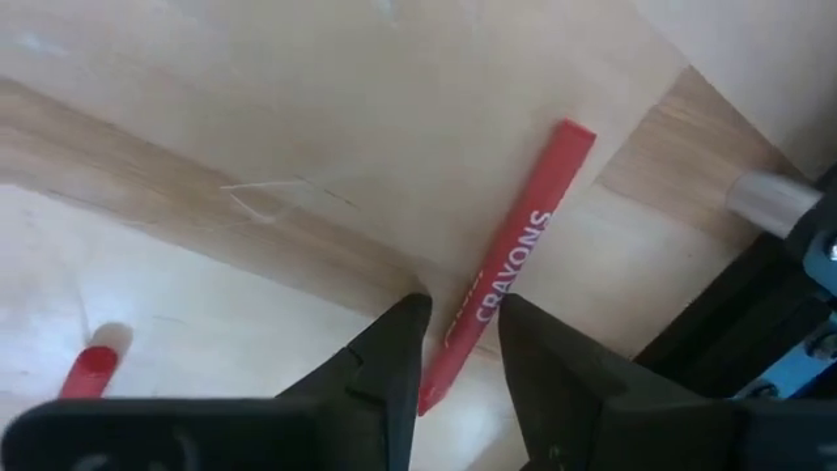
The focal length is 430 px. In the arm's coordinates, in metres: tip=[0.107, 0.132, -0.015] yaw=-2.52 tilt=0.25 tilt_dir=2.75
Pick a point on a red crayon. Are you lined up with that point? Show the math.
Red crayon: at (515, 255)
Spot straight below the gripper: (460, 311)
Offset right in the picture ≈ 0.013 m
Offset up in the picture ≈ 0.016 m
Picture right, in the arm's axes = (cos(yaw), sin(yaw)) = (cos(-2.52), sin(-2.52)) = (-0.813, -0.582)
Picture up, in the arm's axes = (-sin(yaw), cos(yaw)) = (0.582, -0.813)
Move = offset right × picture right + offset up × picture up = 0.013 × (-0.813, -0.582) + 0.016 × (0.582, -0.813) = (-0.001, -0.021) m
Target = tip + move = (0.107, 0.132) + (-0.001, -0.021) = (0.106, 0.111) m
Distance to move = √((-0.001)² + (-0.021)²) = 0.021 m
Lined up (within 0.02 m)? 0.021 ≥ 0.02, so no
